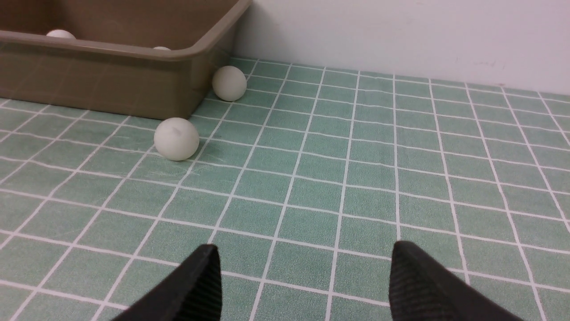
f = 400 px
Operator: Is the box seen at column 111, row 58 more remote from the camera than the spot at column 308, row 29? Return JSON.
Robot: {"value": false}
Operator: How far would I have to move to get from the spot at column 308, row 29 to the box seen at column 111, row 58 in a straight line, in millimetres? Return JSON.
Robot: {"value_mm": 264}
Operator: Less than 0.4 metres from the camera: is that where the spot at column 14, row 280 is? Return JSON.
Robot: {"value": true}
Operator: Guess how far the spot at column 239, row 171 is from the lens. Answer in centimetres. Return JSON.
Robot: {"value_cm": 36.6}
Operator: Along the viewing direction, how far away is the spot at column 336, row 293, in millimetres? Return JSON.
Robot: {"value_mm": 269}
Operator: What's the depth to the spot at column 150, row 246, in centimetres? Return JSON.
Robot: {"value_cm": 29.2}
